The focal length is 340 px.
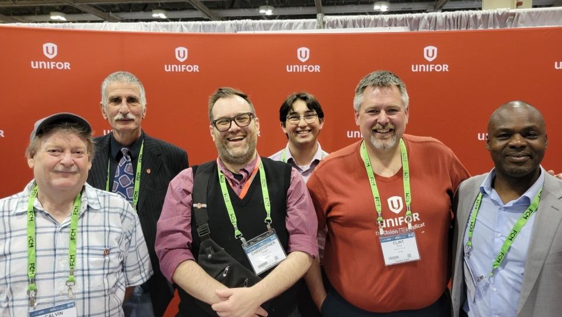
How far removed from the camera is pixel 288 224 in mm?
1690

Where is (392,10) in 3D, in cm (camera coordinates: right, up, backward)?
(260, 344, -793)

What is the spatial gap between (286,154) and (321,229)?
858 millimetres

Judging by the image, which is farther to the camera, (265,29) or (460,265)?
(265,29)

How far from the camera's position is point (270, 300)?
164cm

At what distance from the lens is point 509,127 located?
5.12ft

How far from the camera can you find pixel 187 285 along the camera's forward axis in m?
1.54

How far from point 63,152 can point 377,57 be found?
2.65 m

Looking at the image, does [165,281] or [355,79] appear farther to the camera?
[355,79]

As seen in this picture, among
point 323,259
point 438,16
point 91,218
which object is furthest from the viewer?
point 438,16

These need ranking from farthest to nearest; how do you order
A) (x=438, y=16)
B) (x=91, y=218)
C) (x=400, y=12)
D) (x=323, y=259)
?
1. (x=400, y=12)
2. (x=438, y=16)
3. (x=323, y=259)
4. (x=91, y=218)

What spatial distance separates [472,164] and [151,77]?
315 cm

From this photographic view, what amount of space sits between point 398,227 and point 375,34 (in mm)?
2054

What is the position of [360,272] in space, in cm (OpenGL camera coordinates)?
(42, -60, -180)

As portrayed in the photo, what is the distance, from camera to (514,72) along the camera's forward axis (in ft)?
9.98

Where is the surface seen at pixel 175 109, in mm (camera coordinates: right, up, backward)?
(-1023, 470, -3301)

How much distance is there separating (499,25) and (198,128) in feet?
10.9

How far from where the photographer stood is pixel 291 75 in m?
3.26

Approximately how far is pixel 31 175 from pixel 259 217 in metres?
2.75

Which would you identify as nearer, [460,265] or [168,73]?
[460,265]

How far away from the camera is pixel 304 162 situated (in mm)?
2664

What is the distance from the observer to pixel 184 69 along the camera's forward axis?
3.28m

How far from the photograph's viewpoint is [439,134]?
318 centimetres
